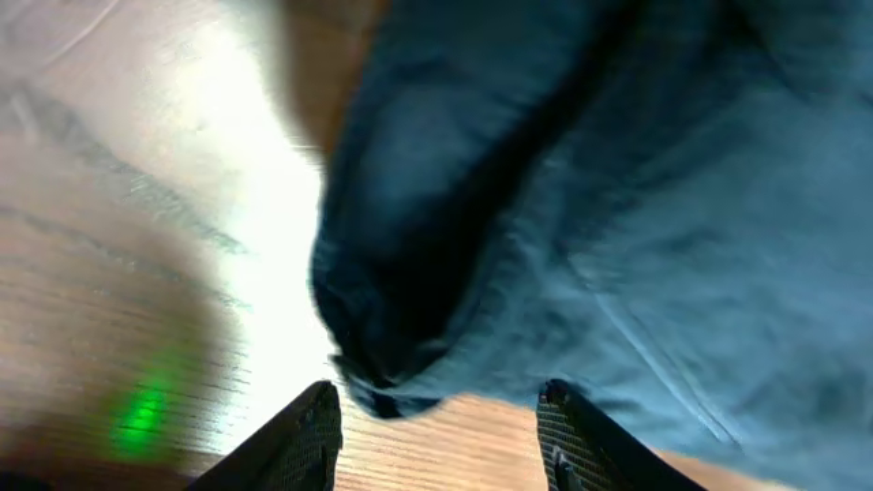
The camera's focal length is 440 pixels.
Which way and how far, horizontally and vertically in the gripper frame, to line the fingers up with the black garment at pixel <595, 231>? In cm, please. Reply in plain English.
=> To line the gripper up with the black garment at pixel <595, 231> in its own frame, it should move 4.2 centimeters to the right and 2.4 centimeters up.
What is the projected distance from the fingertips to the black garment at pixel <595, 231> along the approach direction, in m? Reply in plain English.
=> Only counting the approach direction, the black garment at pixel <595, 231> is forward of the fingertip plane by 0.037 meters.
